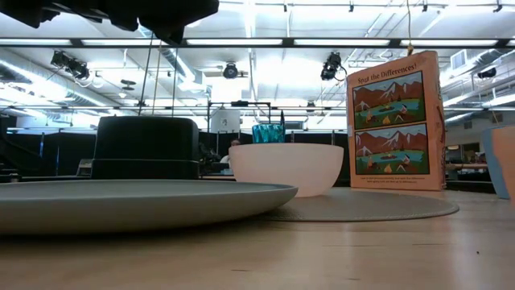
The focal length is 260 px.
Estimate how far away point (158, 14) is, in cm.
26.6
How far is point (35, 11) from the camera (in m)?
0.281
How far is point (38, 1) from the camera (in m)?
0.259
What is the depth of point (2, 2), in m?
0.257
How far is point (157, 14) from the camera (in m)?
0.266
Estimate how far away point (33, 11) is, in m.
0.279
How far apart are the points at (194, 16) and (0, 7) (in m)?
0.192
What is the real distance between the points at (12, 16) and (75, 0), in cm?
8.0
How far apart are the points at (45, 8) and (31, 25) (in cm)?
2.8
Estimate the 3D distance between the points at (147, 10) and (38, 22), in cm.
15.7
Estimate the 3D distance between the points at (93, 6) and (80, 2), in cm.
2.2
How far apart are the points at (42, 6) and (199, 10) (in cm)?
16.5
